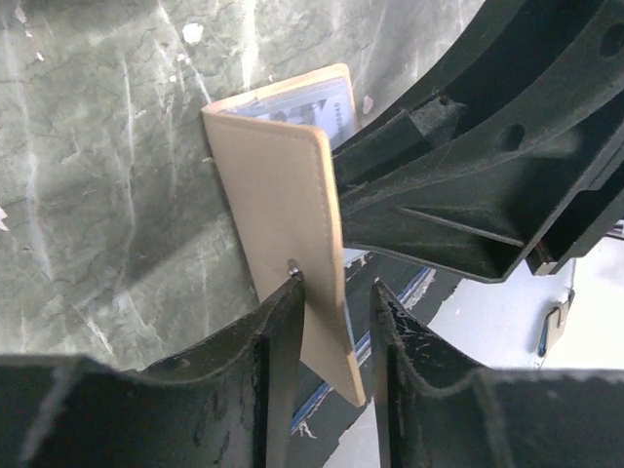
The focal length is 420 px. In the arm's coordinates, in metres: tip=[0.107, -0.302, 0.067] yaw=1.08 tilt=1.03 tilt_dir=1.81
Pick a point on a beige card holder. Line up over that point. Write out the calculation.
Beige card holder: pixel (272, 155)
Going straight down, the gripper lands at: (261, 260)
Error right in the image: about -0.014 m (measured in the arm's xy plane; from this camera angle, the point appears right of the landing spot)
Error up in the image: about 0.046 m
Image right, in the arm's axes = (cos(yaw), sin(yaw)) = (cos(1.08), sin(1.08)) = (0.471, 0.882)
Image up, in the arm's axes = (-sin(yaw), cos(yaw)) = (-0.882, 0.471)
Move = error right * image right + error up * image up = -0.014 * (0.471, 0.882) + 0.046 * (-0.882, 0.471) = (-0.047, 0.009) m
Target = tip + move = (0.107, -0.302) + (-0.047, 0.009) = (0.060, -0.293) m
Distance to move = sqrt((-0.047)^2 + 0.009^2) = 0.048 m
Lined up before the move (within 0.02 m)? 0.048 >= 0.02, so no
